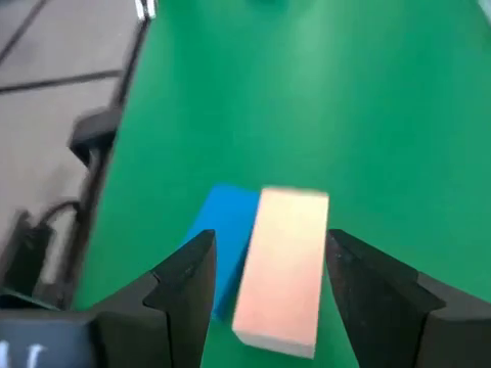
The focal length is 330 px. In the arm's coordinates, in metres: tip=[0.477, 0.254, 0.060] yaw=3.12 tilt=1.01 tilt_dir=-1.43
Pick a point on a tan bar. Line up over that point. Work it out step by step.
Tan bar: at (282, 268)
Where the gripper would land: (278, 264)
Gap right in the image ≈ 0.001 m
Gap up in the image ≈ -0.001 m
Image right, in the arm's axes = (cos(yaw), sin(yaw)) = (cos(3.12), sin(3.12)) = (-1.000, 0.022)
Image up, in the arm's axes = (-sin(yaw), cos(yaw)) = (-0.022, -1.000)
Move = gap right * image right + gap up * image up = 0.001 * (-1.000, 0.022) + (-0.001) * (-0.022, -1.000) = (-0.001, 0.001) m
Goal = tip + move = (0.477, 0.254) + (-0.001, 0.001) = (0.476, 0.255) m
Length of the move = sqrt((-0.001)^2 + 0.001^2) = 0.001 m
Lined up already (within 0.02 m)? 0.001 < 0.02, so yes
